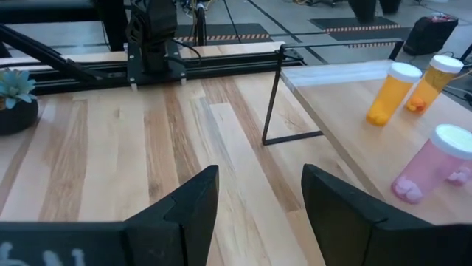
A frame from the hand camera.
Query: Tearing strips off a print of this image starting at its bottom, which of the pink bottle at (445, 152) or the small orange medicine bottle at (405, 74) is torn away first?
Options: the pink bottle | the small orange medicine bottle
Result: the pink bottle
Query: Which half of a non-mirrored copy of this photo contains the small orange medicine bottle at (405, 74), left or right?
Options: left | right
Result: right
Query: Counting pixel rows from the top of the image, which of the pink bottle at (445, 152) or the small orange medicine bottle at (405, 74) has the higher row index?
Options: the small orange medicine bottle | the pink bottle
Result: the pink bottle
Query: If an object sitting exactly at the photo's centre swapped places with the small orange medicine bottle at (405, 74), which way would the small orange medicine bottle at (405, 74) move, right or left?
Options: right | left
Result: left
